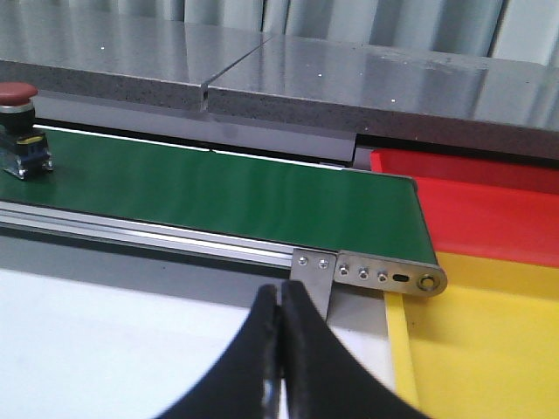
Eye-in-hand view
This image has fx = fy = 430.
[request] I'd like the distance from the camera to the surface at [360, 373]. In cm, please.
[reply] 7.2 cm
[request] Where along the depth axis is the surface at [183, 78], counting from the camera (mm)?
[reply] 627 mm
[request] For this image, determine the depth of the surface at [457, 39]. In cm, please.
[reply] 111.7 cm
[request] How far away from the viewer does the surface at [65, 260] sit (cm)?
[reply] 39.6 cm
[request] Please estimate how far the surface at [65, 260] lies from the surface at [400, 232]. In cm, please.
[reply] 29.8 cm
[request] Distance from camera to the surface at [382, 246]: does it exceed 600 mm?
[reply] no
